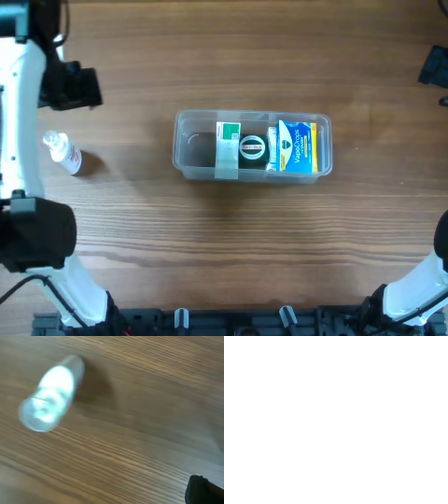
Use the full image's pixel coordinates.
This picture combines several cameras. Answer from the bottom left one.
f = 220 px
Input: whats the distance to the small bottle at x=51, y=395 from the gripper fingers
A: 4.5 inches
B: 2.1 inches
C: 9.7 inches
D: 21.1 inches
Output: A
